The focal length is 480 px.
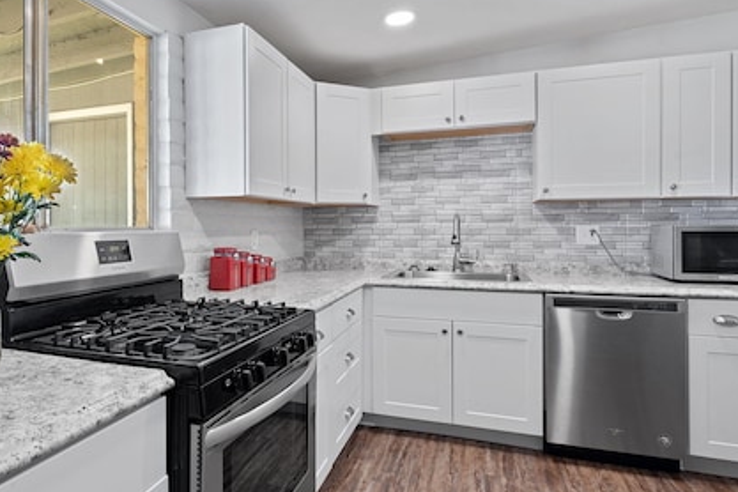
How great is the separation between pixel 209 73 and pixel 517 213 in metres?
2.17

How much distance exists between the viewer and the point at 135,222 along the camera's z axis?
6.89 ft

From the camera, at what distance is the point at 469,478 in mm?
2405

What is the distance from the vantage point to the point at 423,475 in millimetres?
2409

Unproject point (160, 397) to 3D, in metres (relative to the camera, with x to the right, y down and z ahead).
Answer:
(-0.44, 0.32, 0.96)

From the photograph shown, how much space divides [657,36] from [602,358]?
199 cm

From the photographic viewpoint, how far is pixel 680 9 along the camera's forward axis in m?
2.93

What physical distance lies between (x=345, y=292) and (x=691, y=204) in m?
2.17

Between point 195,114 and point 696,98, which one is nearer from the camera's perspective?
point 195,114

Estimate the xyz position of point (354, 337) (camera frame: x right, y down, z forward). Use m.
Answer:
(-0.09, 0.50, 2.66)

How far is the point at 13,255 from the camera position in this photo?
995 millimetres

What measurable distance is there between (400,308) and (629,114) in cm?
169

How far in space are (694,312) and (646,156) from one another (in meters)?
0.90

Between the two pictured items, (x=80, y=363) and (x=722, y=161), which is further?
(x=722, y=161)

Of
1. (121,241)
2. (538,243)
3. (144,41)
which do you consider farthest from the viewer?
(538,243)

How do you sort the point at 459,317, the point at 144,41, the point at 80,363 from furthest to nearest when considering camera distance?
the point at 459,317, the point at 144,41, the point at 80,363

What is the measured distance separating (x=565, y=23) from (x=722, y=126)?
100 cm

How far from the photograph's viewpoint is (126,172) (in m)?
2.03

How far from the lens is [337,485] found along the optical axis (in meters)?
2.27

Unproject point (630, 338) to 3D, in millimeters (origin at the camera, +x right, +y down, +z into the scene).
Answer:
(1263, 456, 2565)

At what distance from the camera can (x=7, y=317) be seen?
3.78 feet

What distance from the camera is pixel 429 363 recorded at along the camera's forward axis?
282 centimetres

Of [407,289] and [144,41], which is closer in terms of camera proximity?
[144,41]
